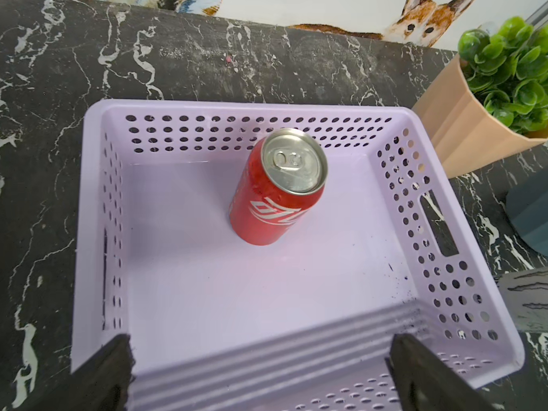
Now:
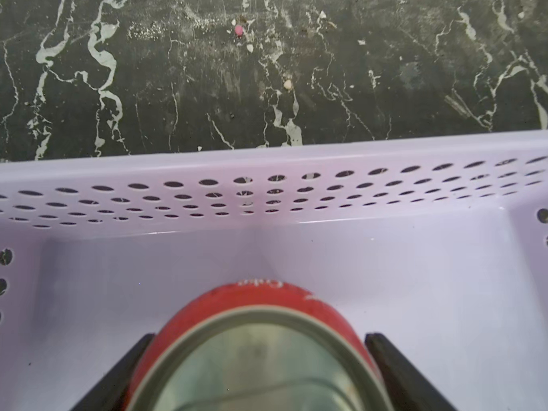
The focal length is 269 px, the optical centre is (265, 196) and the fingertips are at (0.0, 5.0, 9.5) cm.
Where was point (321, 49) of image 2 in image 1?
[275, 74]
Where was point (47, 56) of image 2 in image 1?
[106, 60]
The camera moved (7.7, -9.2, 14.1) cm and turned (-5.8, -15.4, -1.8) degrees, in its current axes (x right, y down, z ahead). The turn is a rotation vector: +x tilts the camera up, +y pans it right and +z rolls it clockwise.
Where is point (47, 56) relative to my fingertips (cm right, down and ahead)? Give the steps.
Same point in image 1: (106, 60)
Lens distortion: small
With the camera's turn undone = (106, 60) rotated by (5.8, 15.4, 1.8) degrees = (191, 38)
Parallax in x = 191 - 47 = 144 px
Pixels from centre = 191 - 265 = -74 px
Depth = (focal length * move right - pixels from centre * move ahead) / parallax = (269 * 7.7 - (-74) * 14.1) / 144 = (2071.3 - (-1043.4)) / 144 = 3114.7 / 144 = 21.6 cm
Right of the camera ≈ -17.6 cm
Down from the camera ≈ -10.5 cm
From the fingertips = (right, down, depth) - fingertips = (-17.6, -10.5, 21.6) - (0.0, 5.0, 9.5) = (-17.6, -15.5, 12.1) cm
Between the fingers? no
